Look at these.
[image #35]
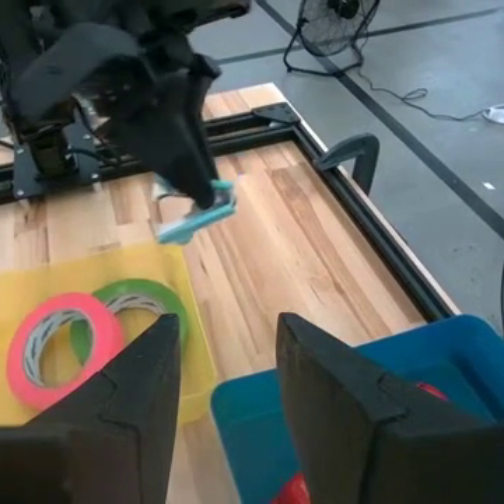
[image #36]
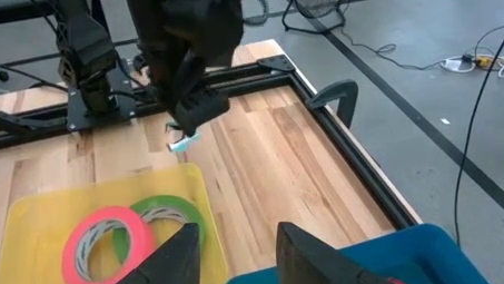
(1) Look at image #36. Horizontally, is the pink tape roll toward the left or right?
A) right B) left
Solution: B)
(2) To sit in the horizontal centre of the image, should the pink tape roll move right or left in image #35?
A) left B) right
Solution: B)
